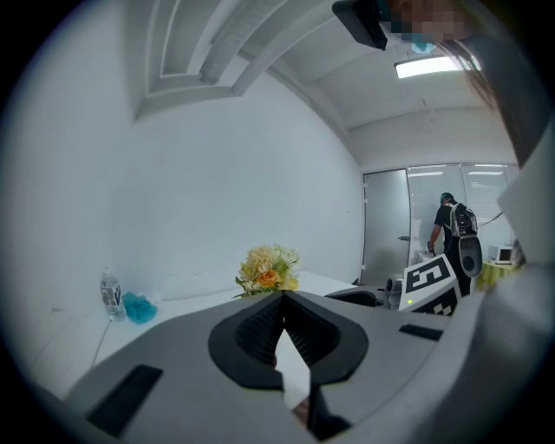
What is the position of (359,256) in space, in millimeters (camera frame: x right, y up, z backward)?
(1330, -551, -1898)

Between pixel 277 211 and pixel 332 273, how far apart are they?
995mm

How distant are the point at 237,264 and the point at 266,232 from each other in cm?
25.0

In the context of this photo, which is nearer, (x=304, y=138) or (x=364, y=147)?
(x=304, y=138)

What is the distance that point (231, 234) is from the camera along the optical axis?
25.19 inches

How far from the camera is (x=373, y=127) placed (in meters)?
1.738

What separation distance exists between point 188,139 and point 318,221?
107.9cm

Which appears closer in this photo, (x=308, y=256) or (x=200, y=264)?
(x=200, y=264)

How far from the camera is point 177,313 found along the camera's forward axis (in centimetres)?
37.3

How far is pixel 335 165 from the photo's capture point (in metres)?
1.364

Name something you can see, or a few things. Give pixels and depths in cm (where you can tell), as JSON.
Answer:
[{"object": "water bottle", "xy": [112, 294]}, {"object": "backpack", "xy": [453, 226]}, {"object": "flowers", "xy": [268, 268], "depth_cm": 23.3}, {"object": "blue puff", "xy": [140, 308]}]

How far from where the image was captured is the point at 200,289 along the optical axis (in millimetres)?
533

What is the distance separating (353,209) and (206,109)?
6.207ft

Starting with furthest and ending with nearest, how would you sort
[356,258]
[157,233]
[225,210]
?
[356,258] → [225,210] → [157,233]

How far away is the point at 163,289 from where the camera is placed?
427mm

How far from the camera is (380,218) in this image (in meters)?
1.838

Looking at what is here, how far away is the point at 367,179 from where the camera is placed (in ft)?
6.472

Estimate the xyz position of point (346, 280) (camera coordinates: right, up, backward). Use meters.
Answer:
(0.943, -0.799, -1.594)
